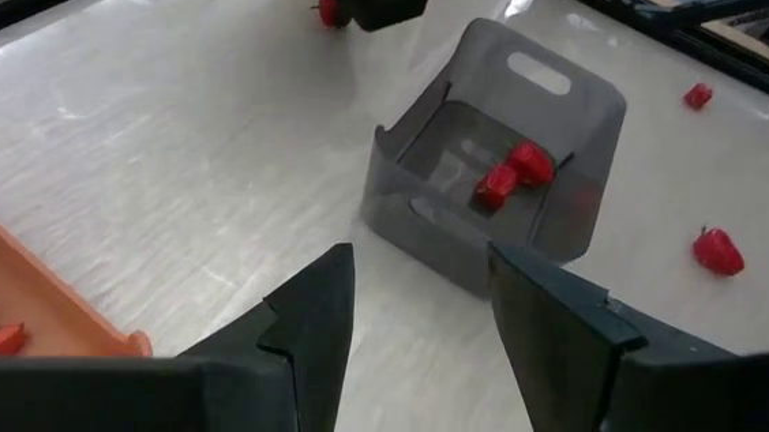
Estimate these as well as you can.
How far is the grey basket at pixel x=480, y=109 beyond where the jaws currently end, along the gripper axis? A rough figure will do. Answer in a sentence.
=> The along-axis distance from the fingertips to the grey basket at pixel x=480, y=109 works out to 317 mm.
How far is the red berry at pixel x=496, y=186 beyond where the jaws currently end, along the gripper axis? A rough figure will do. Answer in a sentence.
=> The along-axis distance from the fingertips to the red berry at pixel x=496, y=186 works out to 225 mm.
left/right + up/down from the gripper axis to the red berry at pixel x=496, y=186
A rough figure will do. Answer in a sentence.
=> The sideways and vertical offset from the gripper's axis to the red berry at pixel x=496, y=186 is 81 mm right and 57 mm down.
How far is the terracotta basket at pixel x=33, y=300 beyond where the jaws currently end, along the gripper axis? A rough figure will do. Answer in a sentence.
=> The along-axis distance from the fingertips to the terracotta basket at pixel x=33, y=300 works out to 98 mm.
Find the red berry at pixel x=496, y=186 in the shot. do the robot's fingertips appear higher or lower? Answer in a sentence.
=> The robot's fingertips are lower in the shot.
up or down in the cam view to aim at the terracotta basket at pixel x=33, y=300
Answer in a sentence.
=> In this camera frame, the fingers aim at the terracotta basket at pixel x=33, y=300 once they move down.
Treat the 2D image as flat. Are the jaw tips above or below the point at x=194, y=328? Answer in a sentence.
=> In the 2D image, the jaw tips are above the point at x=194, y=328.
